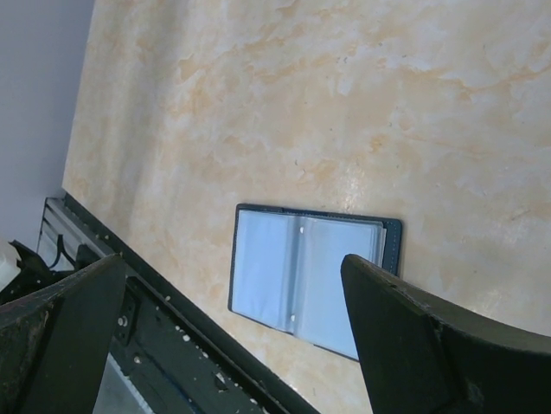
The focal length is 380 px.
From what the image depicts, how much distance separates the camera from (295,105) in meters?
0.325

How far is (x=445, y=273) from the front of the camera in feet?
0.793

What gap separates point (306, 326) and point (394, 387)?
19.9 cm

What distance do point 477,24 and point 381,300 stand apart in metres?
0.209

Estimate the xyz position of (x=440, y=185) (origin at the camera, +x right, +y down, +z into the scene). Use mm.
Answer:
(104, -13, 246)

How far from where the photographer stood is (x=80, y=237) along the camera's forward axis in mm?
597

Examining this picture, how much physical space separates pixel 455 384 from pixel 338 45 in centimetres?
27.9

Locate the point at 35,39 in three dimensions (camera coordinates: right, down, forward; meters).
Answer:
(-0.422, -0.296, 0.620)

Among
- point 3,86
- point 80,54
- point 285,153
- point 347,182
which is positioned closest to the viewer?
point 347,182

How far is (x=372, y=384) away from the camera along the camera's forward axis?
0.118 meters

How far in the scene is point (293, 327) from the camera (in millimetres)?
304

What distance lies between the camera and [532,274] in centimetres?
21.3

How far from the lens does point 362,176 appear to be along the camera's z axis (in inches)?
11.07

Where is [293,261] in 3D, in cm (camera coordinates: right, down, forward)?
(1.4, 4.4, 30.7)

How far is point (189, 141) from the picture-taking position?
1.375 ft

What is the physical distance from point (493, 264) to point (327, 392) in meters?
0.153

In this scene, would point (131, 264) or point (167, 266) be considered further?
point (131, 264)

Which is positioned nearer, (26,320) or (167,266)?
(26,320)

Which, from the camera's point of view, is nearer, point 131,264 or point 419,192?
point 419,192

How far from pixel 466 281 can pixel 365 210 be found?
0.079m

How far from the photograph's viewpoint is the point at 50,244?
68.4cm

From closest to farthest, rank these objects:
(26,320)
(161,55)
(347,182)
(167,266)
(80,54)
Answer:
(26,320), (347,182), (167,266), (161,55), (80,54)

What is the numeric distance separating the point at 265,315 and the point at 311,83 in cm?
20.0
